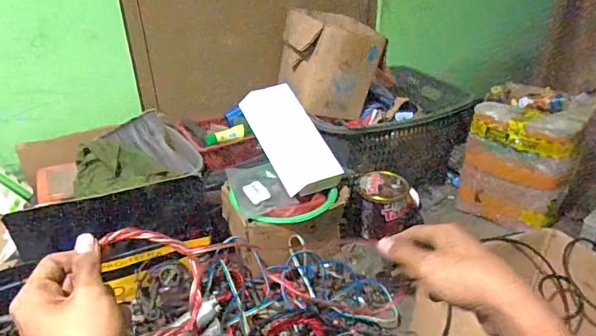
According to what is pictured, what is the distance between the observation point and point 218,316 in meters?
0.984

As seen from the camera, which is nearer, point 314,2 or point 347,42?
point 347,42

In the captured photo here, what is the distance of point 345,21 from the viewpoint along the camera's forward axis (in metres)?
1.255

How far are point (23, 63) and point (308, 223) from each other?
86.3 cm

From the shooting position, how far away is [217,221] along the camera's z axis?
1191 millimetres

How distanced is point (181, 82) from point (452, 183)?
2.949 feet

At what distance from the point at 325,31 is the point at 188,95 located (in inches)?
20.19

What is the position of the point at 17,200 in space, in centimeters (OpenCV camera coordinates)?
(-70.9, 8.1, 110.1)

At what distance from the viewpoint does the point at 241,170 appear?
1.225m

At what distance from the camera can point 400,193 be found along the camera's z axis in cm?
125.7

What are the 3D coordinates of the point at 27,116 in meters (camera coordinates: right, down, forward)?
(-0.750, -0.141, 1.212)

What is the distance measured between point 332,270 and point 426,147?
51.7 centimetres

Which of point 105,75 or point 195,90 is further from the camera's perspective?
point 195,90

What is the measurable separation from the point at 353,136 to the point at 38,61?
0.876 m

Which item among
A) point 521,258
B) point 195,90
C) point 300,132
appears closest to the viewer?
point 521,258

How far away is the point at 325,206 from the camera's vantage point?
3.706ft

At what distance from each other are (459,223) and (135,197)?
0.965 m

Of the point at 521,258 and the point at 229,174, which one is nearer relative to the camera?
the point at 521,258

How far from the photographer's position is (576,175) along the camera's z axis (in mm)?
1125

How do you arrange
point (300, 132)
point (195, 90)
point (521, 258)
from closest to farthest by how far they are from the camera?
point (521, 258) → point (300, 132) → point (195, 90)

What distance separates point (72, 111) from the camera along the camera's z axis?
1.243 meters

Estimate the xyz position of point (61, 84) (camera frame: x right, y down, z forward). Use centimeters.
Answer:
(-65.2, -22.9, 121.3)

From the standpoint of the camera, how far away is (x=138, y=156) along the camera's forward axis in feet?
3.676
